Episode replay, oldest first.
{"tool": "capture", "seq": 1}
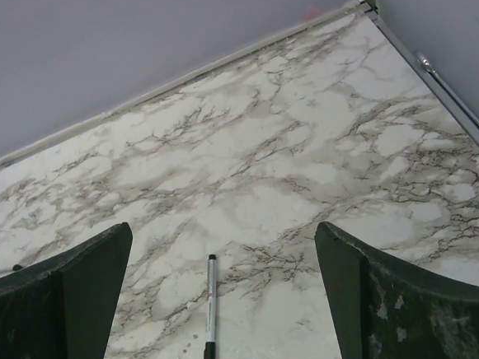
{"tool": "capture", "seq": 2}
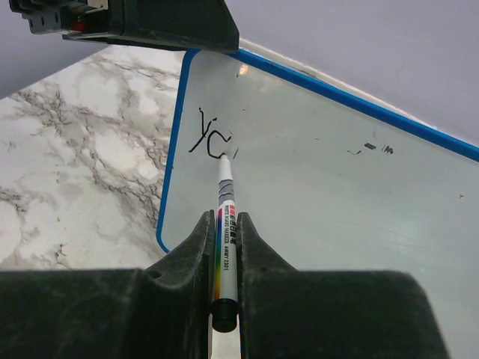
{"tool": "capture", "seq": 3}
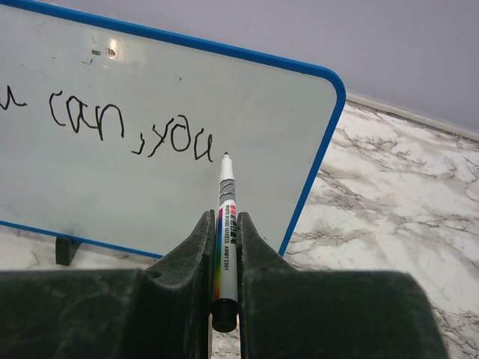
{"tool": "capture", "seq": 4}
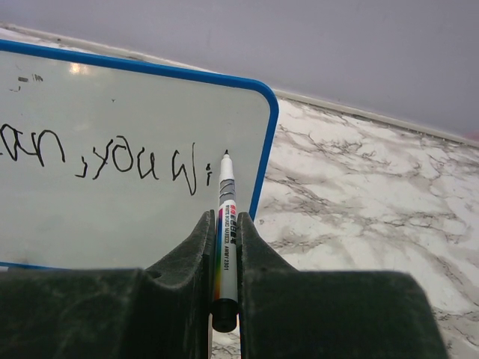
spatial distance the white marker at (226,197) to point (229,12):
472 mm
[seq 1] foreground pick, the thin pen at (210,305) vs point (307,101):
The thin pen at (210,305)
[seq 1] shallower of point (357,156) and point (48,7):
Point (357,156)
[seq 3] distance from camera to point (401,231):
389 mm
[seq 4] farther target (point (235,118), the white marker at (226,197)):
Point (235,118)
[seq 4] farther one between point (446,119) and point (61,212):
Point (446,119)
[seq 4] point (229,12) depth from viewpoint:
517 mm
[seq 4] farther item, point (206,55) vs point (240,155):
Point (206,55)
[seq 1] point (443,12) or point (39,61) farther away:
Point (39,61)
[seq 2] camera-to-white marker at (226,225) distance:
130 mm
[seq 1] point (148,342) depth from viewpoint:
374 mm
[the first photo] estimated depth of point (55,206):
551 mm
